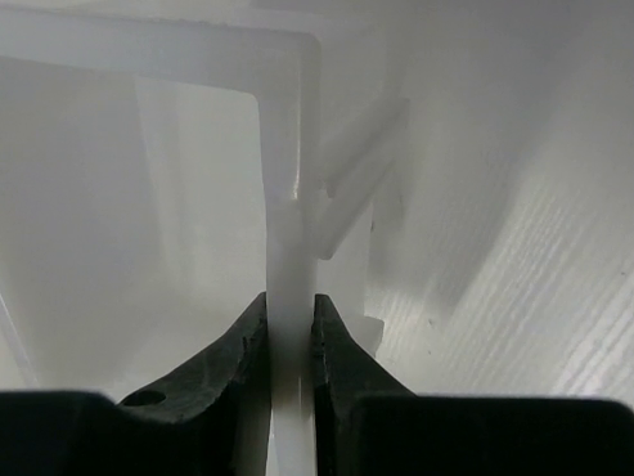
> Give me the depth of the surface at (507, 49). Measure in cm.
Looks like 18.5 centimeters.
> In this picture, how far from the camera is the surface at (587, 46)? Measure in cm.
17.3 centimeters from the camera.
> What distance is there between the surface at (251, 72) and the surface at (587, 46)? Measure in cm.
Somewhere around 13.2 centimeters.
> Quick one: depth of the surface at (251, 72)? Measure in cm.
Depth: 9.9 centimeters.
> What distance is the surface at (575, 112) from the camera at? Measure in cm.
That's 18.2 centimeters.
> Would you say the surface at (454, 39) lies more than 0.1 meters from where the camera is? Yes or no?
yes
